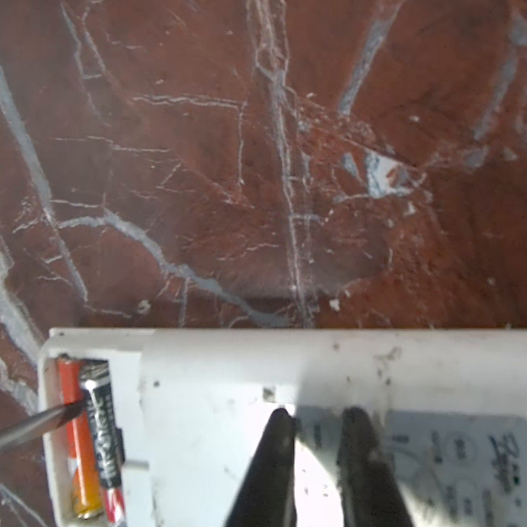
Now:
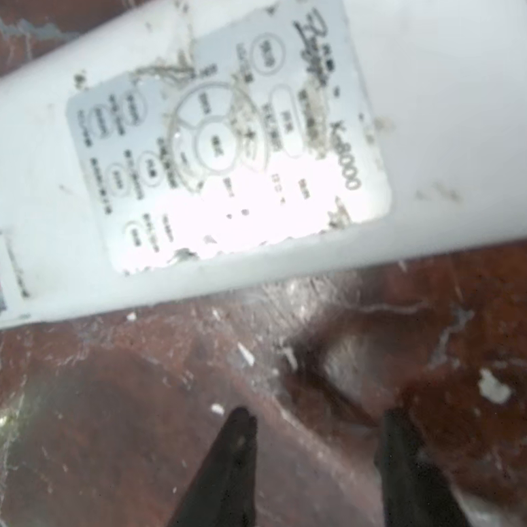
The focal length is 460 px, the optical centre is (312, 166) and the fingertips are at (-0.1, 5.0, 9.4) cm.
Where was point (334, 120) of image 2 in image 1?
[511, 521]
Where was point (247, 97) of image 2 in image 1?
[433, 474]
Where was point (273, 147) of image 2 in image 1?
[450, 521]
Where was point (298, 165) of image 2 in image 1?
out of view
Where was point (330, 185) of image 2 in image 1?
out of view
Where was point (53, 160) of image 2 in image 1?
[223, 446]
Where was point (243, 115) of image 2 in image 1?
[426, 486]
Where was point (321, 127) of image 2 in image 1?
[498, 522]
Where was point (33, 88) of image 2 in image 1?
[217, 378]
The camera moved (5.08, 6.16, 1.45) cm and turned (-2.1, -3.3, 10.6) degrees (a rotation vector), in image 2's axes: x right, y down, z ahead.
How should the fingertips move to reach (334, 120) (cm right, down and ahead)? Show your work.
In image 1: (511, 521)
Lens distortion: small, but non-square pixels can throw off triangulation
Depth by eye: about 7.4 cm
Right of the camera = (x - centre x) * depth / focal length = (334 - 312) * 7.4 / 460 = 0.4 cm
Down from the camera = (y - centre y) * depth / focal length = (120 - 166) * 7.4 / 460 = -0.7 cm
Offset = (right, down, depth) - fingertips = (0.4, -0.7, 7.4) - (-0.1, 5.0, 9.4) = (0.5, -5.7, -2.0) cm
Between the fingers? no
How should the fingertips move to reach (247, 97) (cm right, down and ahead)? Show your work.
In image 1: (433, 474)
Lens distortion: small, but non-square pixels can throw off triangulation
Depth by eye: about 7.9 cm
Right of the camera = (x - centre x) * depth / focal length = (247 - 312) * 7.9 / 460 = -1.1 cm
Down from the camera = (y - centre y) * depth / focal length = (97 - 166) * 7.9 / 460 = -1.2 cm
Offset = (right, down, depth) - fingertips = (-1.1, -1.2, 7.9) - (-0.1, 5.0, 9.4) = (-1.0, -6.2, -1.5) cm
Between the fingers? no
